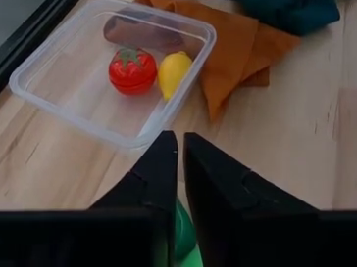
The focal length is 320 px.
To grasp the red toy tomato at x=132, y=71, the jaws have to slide left.
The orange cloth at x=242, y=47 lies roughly 25.4 cm from the fingertips.
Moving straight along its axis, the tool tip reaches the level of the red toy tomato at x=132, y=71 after 23.0 cm.
